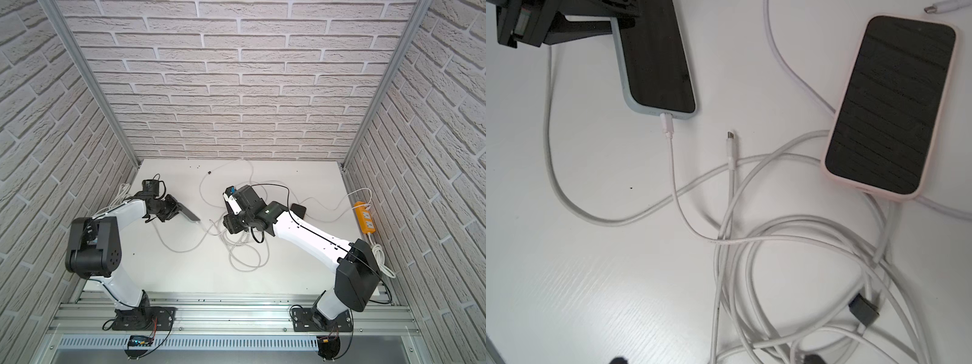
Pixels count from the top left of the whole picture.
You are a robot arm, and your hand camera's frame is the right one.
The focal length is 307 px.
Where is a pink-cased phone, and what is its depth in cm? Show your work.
Position in the image: (893, 107)
Endpoints: (868, 192), (916, 20)
Size in pixels = sqrt((916 - 868)^2 + (192 - 20)^2) = 179 px
Physical size: about 15.4 cm
Depth = focal length * physical size / size in pixels = 307 * 15.4 / 179 = 26.4 cm
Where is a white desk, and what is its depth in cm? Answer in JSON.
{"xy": [533, 287], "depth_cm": 31.8}
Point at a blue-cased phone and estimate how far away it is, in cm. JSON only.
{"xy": [658, 53], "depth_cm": 30.4}
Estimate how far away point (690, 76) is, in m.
0.324
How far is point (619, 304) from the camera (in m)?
0.292
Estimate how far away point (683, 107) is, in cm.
30.3
